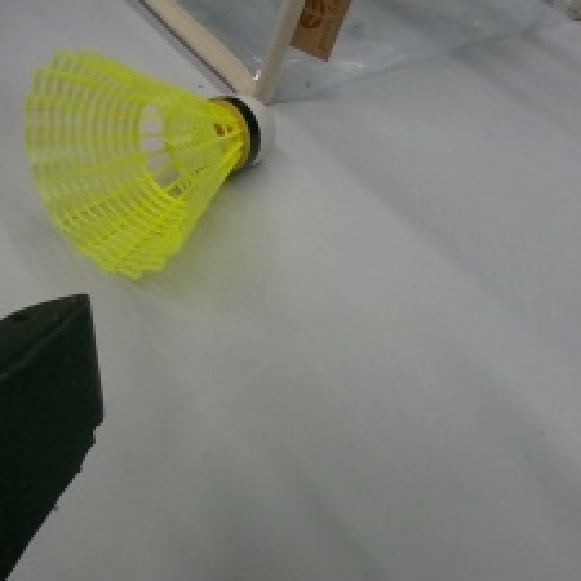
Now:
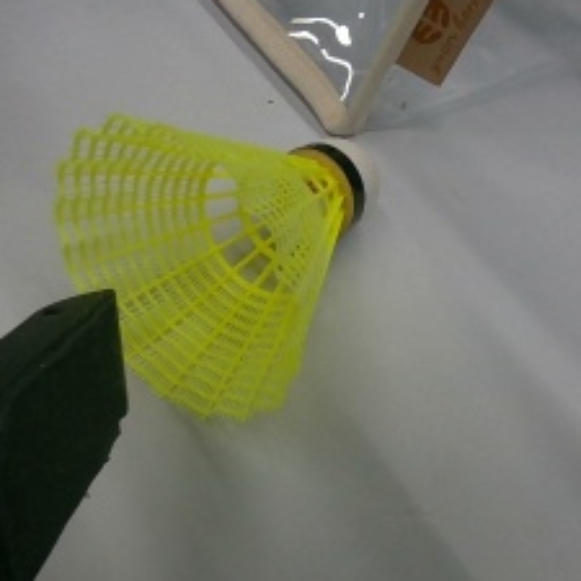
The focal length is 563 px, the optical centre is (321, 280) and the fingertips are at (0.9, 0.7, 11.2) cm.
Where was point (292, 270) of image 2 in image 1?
[202, 187]
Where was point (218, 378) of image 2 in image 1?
[148, 255]
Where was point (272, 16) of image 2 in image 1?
[199, 23]
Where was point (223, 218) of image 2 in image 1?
[155, 153]
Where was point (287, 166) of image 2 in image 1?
[201, 111]
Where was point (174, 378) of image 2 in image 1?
[117, 260]
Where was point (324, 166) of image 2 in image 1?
[232, 115]
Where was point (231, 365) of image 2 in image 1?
[158, 246]
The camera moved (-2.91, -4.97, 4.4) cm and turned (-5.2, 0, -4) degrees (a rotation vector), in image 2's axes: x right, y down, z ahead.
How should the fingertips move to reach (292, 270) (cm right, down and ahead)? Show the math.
In image 1: (202, 187)
Lens distortion: small
With the camera's turn undone = (202, 187) rotated by (5.2, 0, 4) degrees = (208, 125)
Shift in y = 125 − 270 = -145 px
Pixels from centre = 125 − 280 = -155 px
Depth = (focal length × move down − pixels from centre × move ahead) / shift = (563 × (-4.97) − (-155) × 4.4) / (-145) = (-2798.11 − (-682)) / (-145) = -2116.11 / (-145) = 14.6 cm
Right of the camera = (x − centre x) × depth / focal length = (292 − 321) × 14.6 / 563 = -0.8 cm
Down from the camera = (y − centre y) × depth / focal length = (270 − 280) × 14.6 / 563 = -0.3 cm
From the fingertips = (right, down, depth) − fingertips = (-0.8, -0.3, 14.6) − (0.9, 0.7, 11.2) = (-1.7, -1.0, 3.4) cm
Between the fingers? no
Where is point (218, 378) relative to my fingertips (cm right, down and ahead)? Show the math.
In image 1: (148, 255)
Lens distortion: small
With the camera's turn undone = (148, 255) rotated by (5.2, 0, 4) degrees = (150, 191)
Shift in y = 191 − 378 = -187 px
Pixels from centre = 191 − 280 = -89 px
Depth = (focal length × move down − pixels from centre × move ahead) / shift = (563 × (-4.97) − (-89) × 4.4) / (-187) = (-2798.11 − (-391.6)) / (-187) = -2406.51 / (-187) = 12.9 cm
Right of the camera = (x − centre x) × depth / focal length = (218 − 321) × 12.9 / 563 = -2.4 cm
Down from the camera = (y − centre y) × depth / focal length = (378 − 280) × 12.9 / 563 = 2.2 cm
From the fingertips = (right, down, depth) − fingertips = (-2.4, 2.2, 12.9) − (0.9, 0.7, 11.2) = (-3.3, 1.5, 1.7) cm
Between the fingers? no
